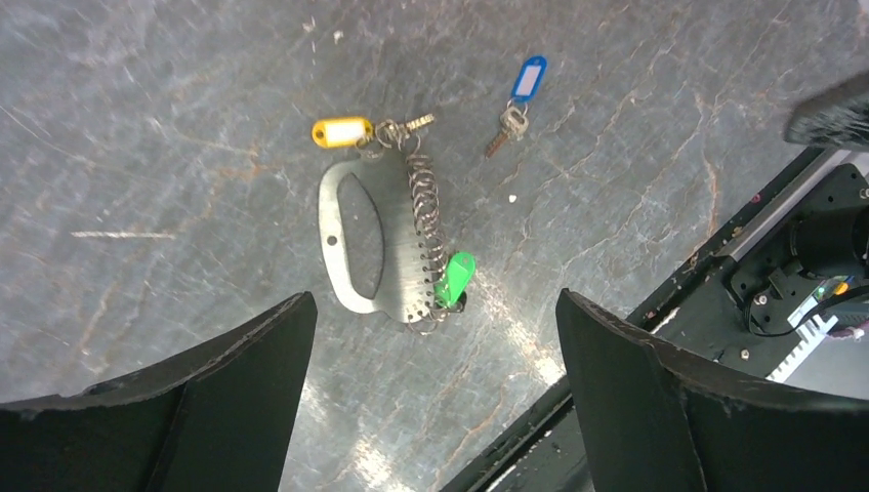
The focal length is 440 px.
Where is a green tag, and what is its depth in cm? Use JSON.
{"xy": [451, 286], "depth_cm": 36.0}
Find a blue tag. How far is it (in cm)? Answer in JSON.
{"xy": [532, 71], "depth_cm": 39.3}
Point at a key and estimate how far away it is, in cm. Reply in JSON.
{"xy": [514, 122], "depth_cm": 39.3}
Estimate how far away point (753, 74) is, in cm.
44.9
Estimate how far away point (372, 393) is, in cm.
35.5
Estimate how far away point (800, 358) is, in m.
0.430
